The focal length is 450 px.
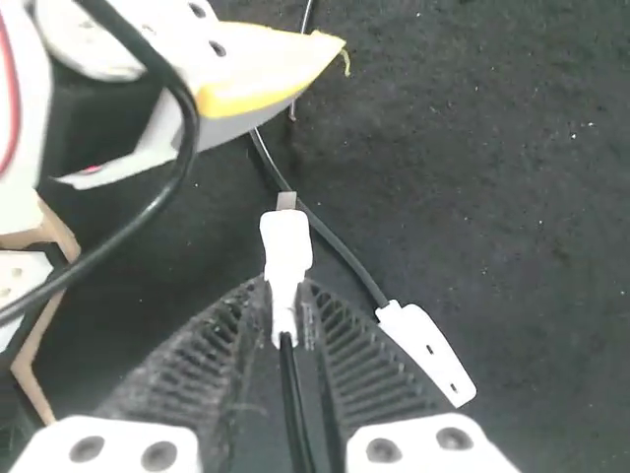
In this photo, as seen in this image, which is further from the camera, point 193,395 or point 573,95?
point 573,95

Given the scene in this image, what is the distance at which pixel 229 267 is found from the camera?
21.5 centimetres

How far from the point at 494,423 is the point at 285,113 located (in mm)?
187

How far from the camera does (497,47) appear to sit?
0.214 m

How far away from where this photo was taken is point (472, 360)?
8.88 inches

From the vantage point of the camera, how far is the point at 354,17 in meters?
0.207

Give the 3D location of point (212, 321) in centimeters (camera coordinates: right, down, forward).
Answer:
(-2.3, 2.2, 10.7)

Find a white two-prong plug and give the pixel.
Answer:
(285, 245)

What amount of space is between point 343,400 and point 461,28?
0.190m

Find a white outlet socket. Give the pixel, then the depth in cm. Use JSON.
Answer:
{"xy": [425, 351], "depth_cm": 21.1}

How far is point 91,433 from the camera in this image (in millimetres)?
74

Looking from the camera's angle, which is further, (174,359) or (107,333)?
(107,333)

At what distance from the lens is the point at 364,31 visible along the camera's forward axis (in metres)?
0.208

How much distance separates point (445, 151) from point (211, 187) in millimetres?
114

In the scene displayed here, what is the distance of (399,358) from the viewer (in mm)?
96

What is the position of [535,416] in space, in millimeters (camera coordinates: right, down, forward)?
(116, 95, 230)

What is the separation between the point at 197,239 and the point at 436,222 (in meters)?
0.116

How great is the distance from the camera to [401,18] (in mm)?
209
